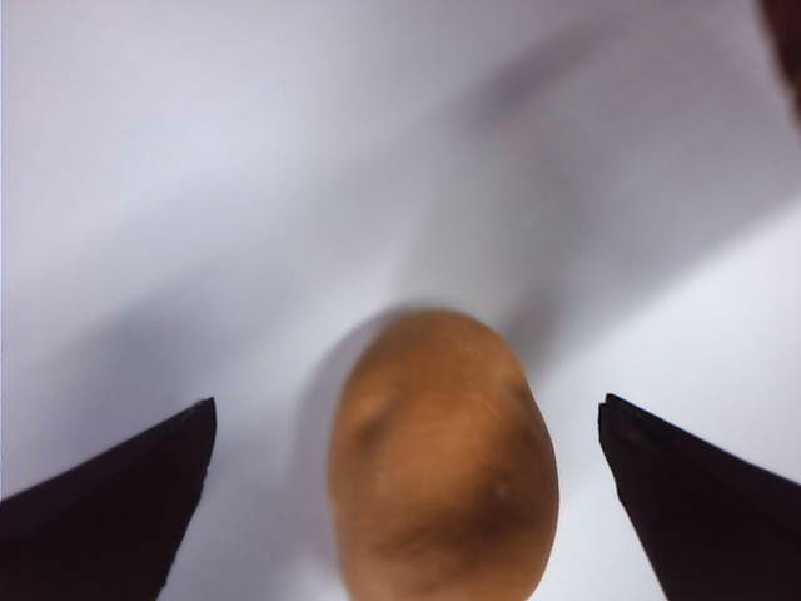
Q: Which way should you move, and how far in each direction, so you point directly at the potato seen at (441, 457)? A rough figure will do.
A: Pointing the fingers straight at the potato seen at (441, 457) calls for a shift of 8 millimeters to the right and 21 millimeters down.
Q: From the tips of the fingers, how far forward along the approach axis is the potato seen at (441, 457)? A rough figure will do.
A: The remaining forward travel before the fingers are even with the potato seen at (441, 457) is 13 millimeters.
